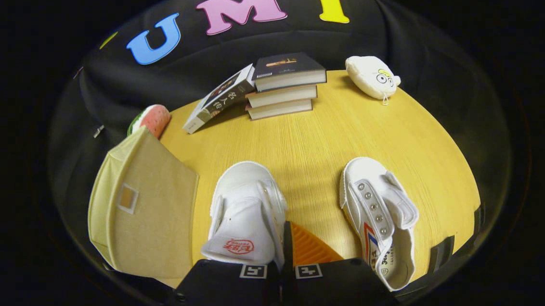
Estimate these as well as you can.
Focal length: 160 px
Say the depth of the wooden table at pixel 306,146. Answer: Its depth is about 30.9 centimetres.
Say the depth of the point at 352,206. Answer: Its depth is about 16.8 centimetres.
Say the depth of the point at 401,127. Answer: Its depth is about 27.9 centimetres.
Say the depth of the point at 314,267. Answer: Its depth is about 5.7 centimetres.
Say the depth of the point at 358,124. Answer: Its depth is about 31.9 centimetres.
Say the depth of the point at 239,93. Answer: Its depth is about 35.2 centimetres.
